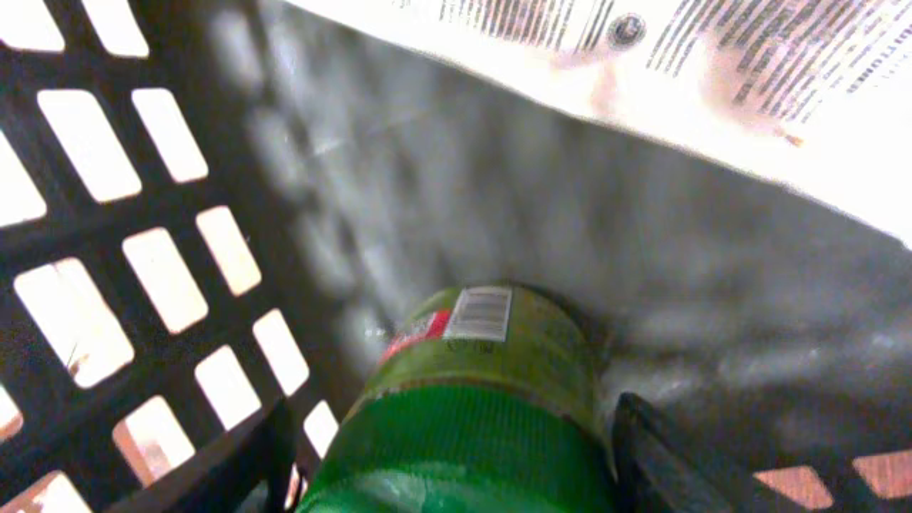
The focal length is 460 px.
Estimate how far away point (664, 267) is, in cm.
14.0
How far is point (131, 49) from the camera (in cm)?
12.3
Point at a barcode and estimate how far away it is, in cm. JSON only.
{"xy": [479, 319], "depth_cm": 11.4}
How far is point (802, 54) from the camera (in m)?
0.093
